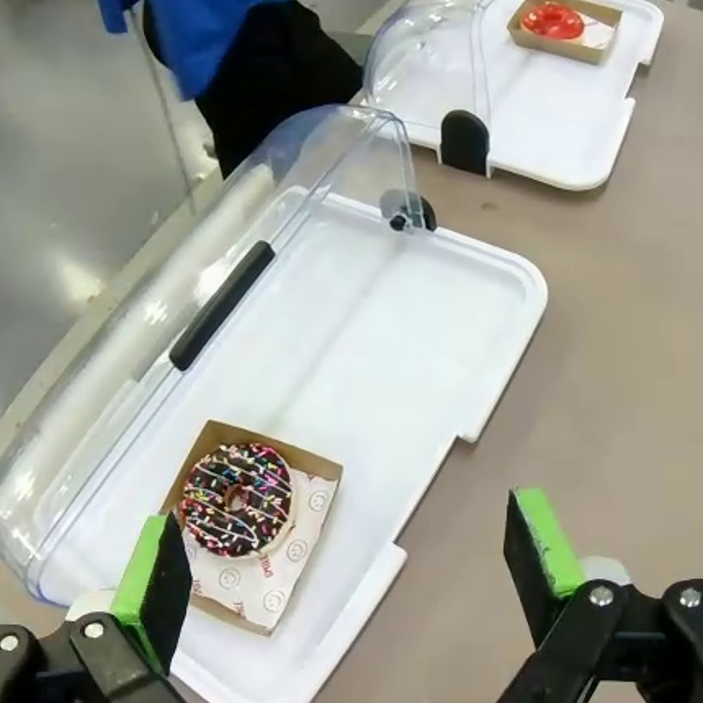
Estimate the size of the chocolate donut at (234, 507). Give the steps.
Physical size ~ 8.9 cm
Opposite edges: (235, 445), (235, 556)
Size in pixels = 556 - 445 = 111 px
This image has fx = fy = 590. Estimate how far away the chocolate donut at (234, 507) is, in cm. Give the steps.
Distance from the camera = focal length * physical size / size in pixels = 590 * 8.9 / 111 = 47.3 cm
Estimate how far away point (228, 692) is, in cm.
38.3
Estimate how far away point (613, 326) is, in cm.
49.5
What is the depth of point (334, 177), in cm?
41.1
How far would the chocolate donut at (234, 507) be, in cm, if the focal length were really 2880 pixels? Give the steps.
Distance from the camera = focal length * physical size / size in pixels = 2880 * 8.9 / 111 = 230.9 cm
